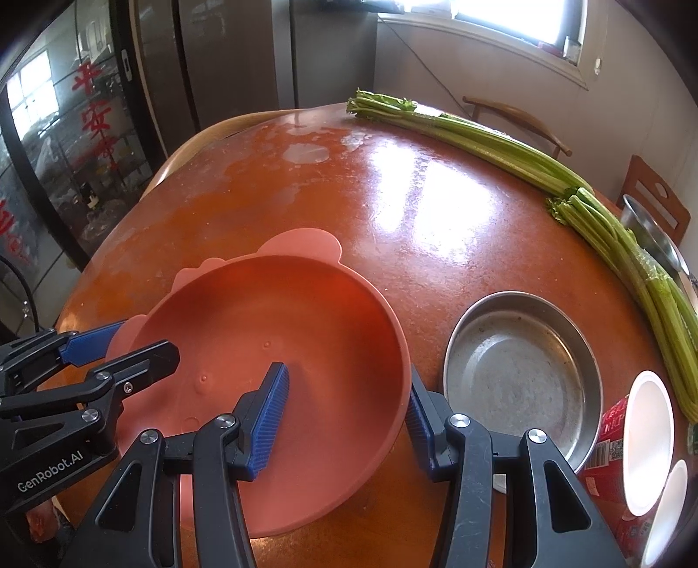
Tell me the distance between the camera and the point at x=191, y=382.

12.9 centimeters

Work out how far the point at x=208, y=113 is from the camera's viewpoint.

73.6 centimeters

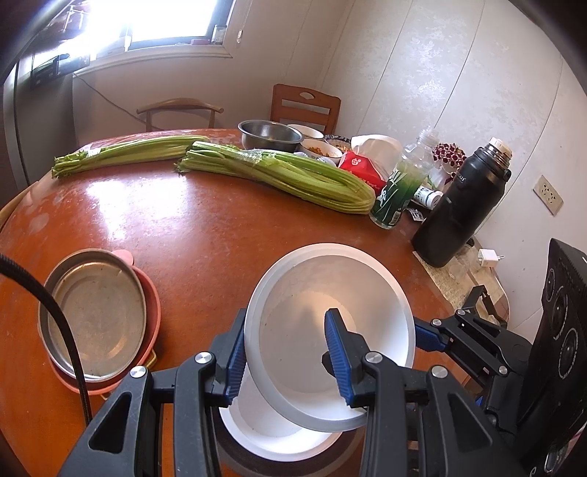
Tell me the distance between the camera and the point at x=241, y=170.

40.0 centimeters

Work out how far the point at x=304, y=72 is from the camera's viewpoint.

105.7 centimeters

